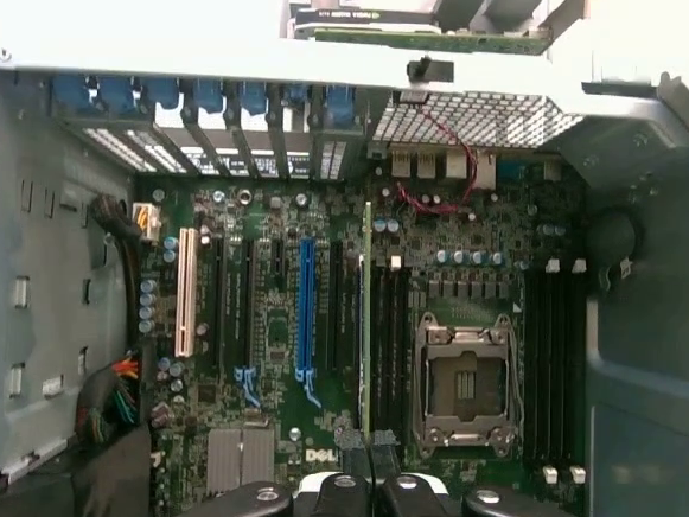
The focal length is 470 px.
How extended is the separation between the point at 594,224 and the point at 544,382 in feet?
0.394

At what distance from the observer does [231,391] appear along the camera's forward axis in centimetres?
32.2

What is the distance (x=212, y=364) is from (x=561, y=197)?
0.281m

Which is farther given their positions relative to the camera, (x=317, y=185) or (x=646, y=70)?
(x=317, y=185)

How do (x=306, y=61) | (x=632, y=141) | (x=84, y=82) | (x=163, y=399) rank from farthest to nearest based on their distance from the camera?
(x=163, y=399) > (x=632, y=141) > (x=84, y=82) > (x=306, y=61)

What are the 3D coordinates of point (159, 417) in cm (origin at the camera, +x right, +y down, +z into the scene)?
(-12.5, 10.8, 31.0)

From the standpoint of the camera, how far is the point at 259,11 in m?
0.360

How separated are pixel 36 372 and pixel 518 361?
0.981 feet

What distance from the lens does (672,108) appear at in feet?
0.709

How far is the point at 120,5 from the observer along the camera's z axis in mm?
353

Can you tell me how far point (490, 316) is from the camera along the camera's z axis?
1.114 feet

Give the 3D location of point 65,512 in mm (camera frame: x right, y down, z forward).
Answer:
(-121, 111, 197)

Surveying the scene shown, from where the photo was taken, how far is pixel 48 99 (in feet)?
0.717

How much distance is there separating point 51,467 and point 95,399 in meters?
0.045

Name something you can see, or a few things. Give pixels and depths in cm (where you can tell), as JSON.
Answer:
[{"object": "ram", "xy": [367, 313]}, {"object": "CPU socket", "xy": [467, 378], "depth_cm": 33.2}]

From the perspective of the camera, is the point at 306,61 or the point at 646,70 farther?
the point at 646,70

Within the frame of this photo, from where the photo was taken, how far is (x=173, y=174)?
32.3 centimetres

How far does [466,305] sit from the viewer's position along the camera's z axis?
0.338m
